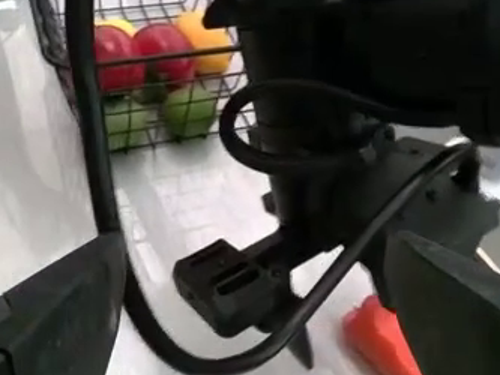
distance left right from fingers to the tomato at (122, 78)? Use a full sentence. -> In the left-right direction, the tomato at (122, 78) is displaced from the claw by 8.8 cm left.
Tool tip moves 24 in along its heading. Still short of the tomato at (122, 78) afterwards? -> no
